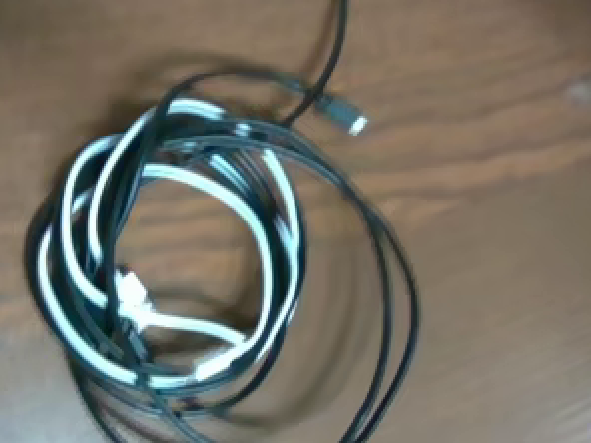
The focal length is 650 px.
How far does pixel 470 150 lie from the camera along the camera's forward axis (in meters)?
0.41

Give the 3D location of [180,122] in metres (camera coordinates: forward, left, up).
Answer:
(0.298, 0.053, 0.045)

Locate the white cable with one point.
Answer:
(50, 294)

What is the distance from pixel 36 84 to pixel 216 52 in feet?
0.30

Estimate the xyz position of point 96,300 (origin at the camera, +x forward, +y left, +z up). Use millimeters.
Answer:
(269, 85, -34)

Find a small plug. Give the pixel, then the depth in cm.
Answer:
(352, 118), 36.0 cm

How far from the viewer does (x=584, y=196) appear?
1.462ft

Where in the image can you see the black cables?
(394,344)

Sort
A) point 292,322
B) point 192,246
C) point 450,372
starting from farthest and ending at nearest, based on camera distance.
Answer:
point 450,372
point 292,322
point 192,246

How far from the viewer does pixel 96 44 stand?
0.30 metres

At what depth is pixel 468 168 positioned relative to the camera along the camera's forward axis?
1.322ft

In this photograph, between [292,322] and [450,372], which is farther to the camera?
[450,372]

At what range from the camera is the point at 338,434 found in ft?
1.13

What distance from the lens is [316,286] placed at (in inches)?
13.66

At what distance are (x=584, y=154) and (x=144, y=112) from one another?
0.29 metres

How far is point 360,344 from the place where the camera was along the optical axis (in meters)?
0.36

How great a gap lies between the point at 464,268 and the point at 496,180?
5.8 cm

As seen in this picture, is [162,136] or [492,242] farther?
[492,242]

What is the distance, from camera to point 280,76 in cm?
34.4

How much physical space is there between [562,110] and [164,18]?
0.26 meters
